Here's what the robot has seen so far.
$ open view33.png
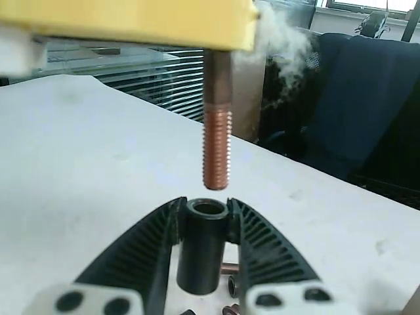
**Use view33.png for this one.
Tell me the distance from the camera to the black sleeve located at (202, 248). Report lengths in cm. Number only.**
12.1

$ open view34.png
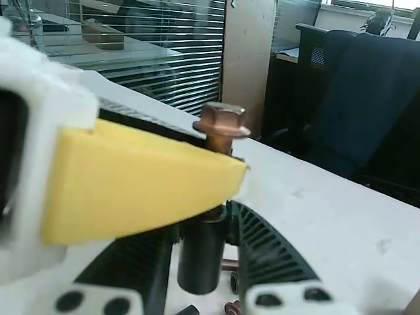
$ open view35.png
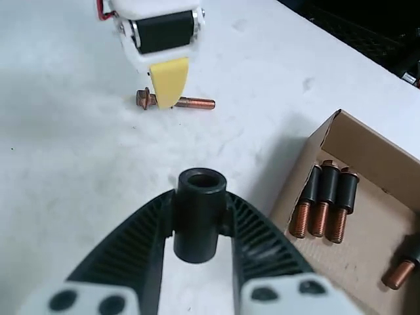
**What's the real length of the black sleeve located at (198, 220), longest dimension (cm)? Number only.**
4.3

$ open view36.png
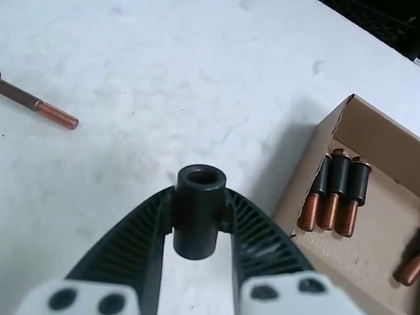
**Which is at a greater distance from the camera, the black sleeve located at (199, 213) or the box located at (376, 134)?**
box

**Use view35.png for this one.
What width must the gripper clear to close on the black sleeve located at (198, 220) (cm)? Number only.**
2.2

